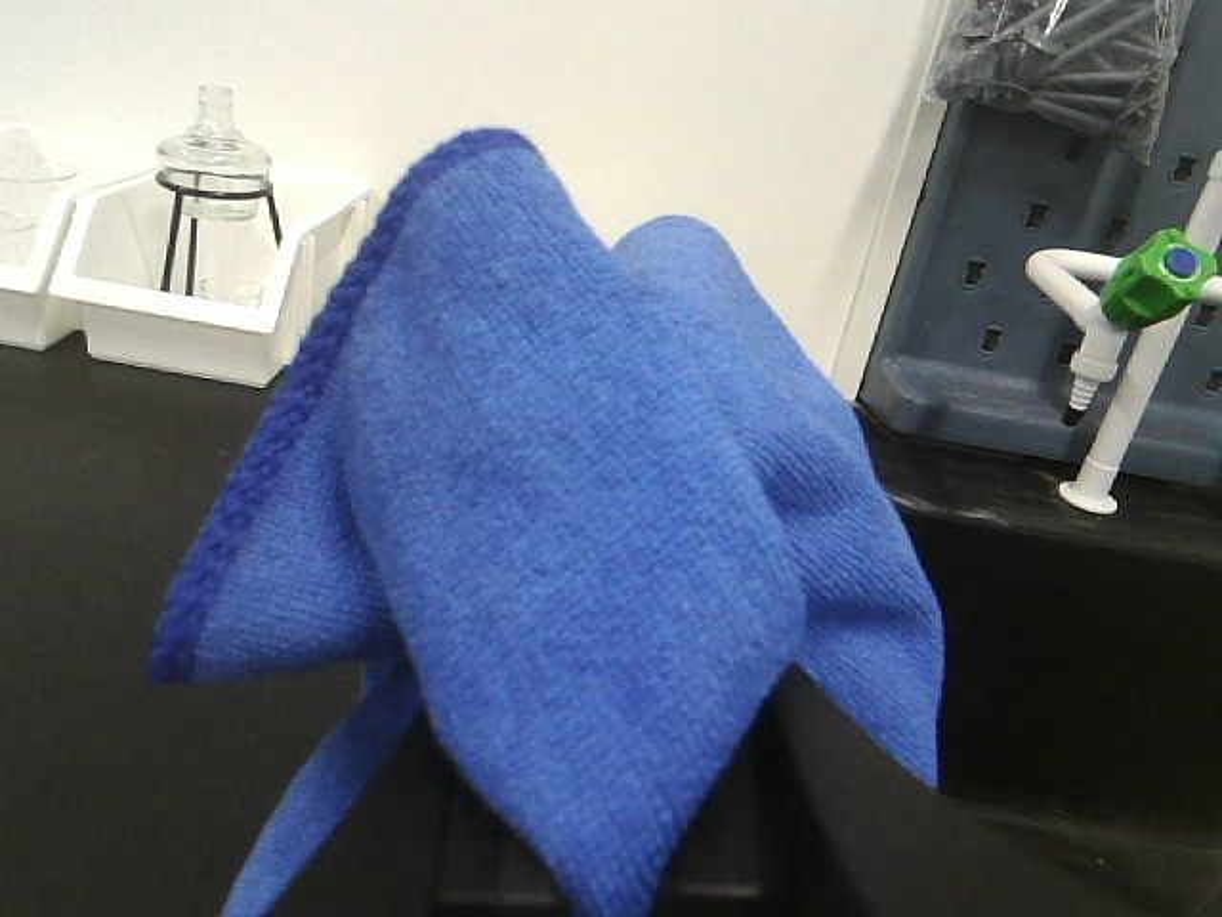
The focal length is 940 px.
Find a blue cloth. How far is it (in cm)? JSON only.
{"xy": [575, 554], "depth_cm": 8.8}
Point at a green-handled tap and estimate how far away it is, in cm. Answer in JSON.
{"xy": [1146, 287], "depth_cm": 49.7}
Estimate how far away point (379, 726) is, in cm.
10.8
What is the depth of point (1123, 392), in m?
0.713
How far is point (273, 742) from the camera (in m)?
0.394
